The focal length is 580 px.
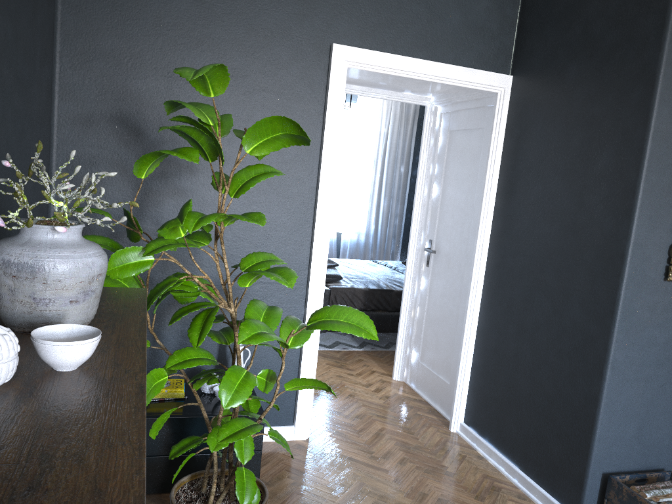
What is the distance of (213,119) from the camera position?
7.05 feet

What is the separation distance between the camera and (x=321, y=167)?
3.23m

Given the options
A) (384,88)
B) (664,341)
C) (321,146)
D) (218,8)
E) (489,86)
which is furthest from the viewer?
(384,88)

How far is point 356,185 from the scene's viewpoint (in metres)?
8.10

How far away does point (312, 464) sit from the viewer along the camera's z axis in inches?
126

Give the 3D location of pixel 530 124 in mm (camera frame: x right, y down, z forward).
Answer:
(1106, -778, 3306)

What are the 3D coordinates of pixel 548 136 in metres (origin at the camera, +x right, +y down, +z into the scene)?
(1.15, -0.68, 3.15)

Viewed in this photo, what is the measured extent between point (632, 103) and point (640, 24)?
0.35m

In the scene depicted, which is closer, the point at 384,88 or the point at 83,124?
the point at 83,124

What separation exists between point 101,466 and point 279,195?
255 cm

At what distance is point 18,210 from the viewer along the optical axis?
121 cm

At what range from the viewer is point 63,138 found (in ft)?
9.35

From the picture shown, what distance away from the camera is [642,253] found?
8.58 ft

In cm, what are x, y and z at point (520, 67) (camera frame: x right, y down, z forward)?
(109, -114, 343)

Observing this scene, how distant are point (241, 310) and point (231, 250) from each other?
13.5 inches

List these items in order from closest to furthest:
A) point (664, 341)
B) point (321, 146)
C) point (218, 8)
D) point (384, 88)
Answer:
point (664, 341) < point (218, 8) < point (321, 146) < point (384, 88)

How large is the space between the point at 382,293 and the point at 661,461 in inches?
118

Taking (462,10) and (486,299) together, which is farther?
(486,299)

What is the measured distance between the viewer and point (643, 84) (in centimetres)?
256

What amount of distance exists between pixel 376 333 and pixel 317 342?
1.38m

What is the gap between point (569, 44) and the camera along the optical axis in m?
3.03

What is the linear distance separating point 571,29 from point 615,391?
184 centimetres

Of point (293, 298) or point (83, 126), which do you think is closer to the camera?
point (83, 126)
